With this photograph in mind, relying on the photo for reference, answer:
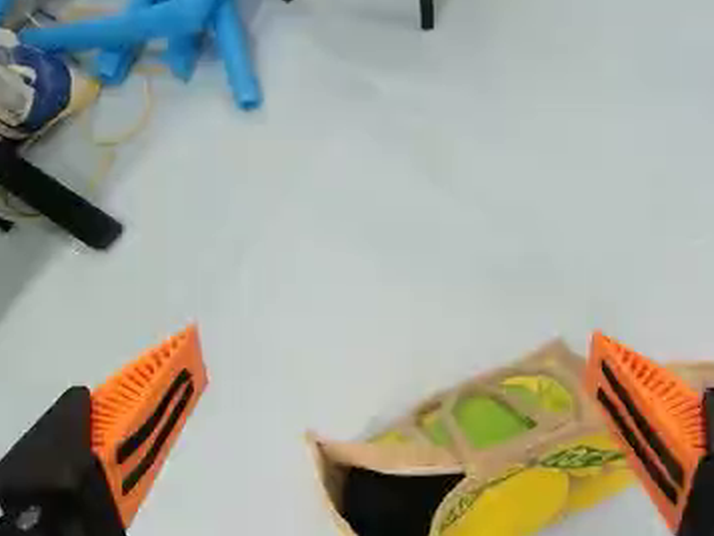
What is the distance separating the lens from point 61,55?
1.089 m

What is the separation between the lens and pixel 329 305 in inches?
34.68

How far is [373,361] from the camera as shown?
0.837m

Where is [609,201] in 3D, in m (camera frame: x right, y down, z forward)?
(0.478, -0.127, 0.865)

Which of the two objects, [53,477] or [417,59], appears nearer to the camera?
[53,477]

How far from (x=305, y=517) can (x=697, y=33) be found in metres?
1.232

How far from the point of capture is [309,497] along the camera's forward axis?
31.02 inches

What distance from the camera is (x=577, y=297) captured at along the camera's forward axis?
81.9cm

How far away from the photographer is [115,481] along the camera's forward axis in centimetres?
13.0

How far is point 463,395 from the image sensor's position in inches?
28.98

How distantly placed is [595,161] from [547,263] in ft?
0.790

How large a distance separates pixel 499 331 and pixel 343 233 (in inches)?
13.40

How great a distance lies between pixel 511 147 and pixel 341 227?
377 mm

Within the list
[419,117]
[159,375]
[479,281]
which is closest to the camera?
[159,375]

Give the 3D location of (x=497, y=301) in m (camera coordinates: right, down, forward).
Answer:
(0.250, 0.058, 0.838)

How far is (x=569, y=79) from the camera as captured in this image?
0.961 metres

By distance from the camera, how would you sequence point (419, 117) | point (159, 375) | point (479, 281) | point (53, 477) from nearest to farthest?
point (53, 477), point (159, 375), point (479, 281), point (419, 117)

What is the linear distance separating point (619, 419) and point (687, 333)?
0.782m

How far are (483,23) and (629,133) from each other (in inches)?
16.14

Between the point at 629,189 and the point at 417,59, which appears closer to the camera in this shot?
the point at 629,189

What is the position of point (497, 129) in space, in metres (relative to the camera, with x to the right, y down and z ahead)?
(0.287, -0.285, 0.946)

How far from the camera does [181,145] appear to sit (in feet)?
3.402

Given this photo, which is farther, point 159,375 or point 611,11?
point 611,11
